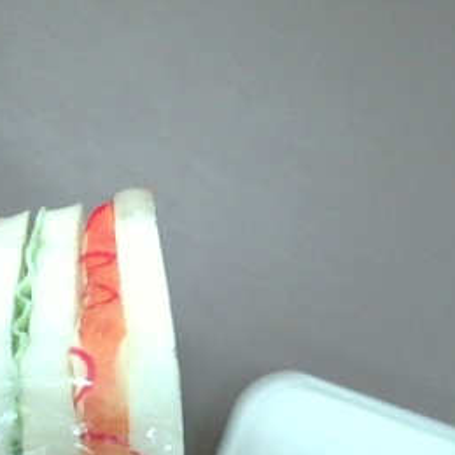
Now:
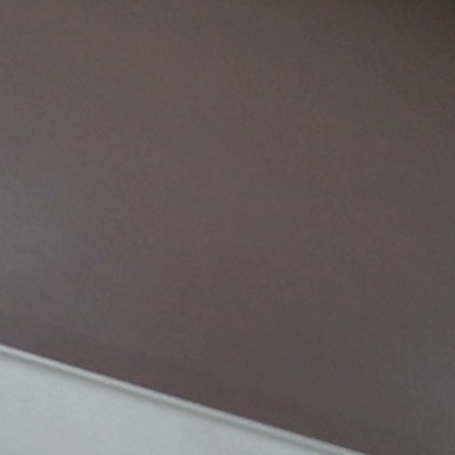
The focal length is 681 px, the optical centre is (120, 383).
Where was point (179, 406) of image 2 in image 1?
out of view
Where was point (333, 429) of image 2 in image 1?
out of view
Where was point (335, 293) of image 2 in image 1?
out of view
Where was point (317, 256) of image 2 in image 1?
out of view
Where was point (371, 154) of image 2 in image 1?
out of view
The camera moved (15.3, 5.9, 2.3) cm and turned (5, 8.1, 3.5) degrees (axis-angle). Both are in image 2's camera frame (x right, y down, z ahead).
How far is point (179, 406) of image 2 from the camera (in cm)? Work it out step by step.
Same point in image 1: out of view, so can't triangulate
Depth by eye ≈ 40.4 cm
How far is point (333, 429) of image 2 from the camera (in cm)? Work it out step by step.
Same point in image 1: out of view, so can't triangulate
Depth by eye ≈ 41.9 cm
